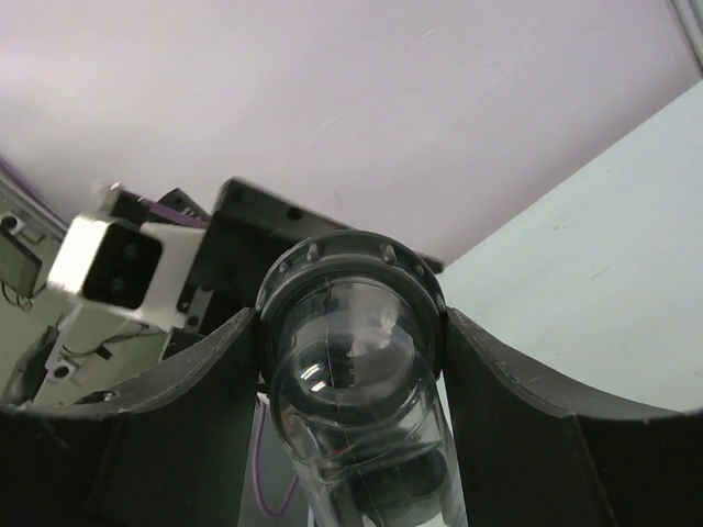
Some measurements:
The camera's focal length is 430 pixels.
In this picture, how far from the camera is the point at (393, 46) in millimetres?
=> 684
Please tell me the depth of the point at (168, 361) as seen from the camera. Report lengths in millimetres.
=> 96
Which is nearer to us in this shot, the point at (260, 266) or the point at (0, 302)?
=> point at (260, 266)
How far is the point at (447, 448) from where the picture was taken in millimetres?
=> 131
